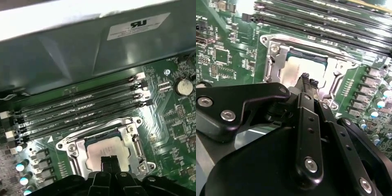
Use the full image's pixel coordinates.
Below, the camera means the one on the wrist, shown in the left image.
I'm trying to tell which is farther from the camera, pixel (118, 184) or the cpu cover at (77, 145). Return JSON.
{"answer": "cpu cover at (77, 145)"}
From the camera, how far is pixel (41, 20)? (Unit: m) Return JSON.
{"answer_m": 0.038}
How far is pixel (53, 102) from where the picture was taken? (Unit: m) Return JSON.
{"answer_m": 0.182}
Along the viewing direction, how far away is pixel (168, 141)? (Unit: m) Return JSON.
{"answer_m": 0.193}
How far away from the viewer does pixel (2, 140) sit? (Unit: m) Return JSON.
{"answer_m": 0.177}
